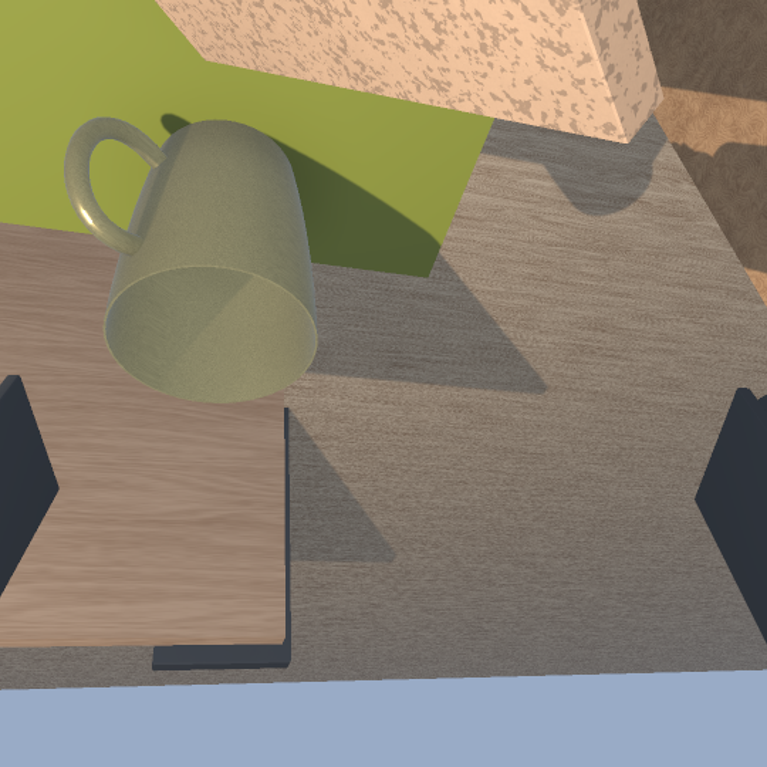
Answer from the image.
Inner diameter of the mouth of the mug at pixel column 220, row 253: 3.8 inches
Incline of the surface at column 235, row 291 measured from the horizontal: 85 degrees
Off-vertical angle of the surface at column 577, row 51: 37 degrees
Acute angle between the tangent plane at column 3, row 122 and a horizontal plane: 0 degrees
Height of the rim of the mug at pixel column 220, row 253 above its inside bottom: 4.5 inches
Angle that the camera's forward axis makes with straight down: 53 degrees
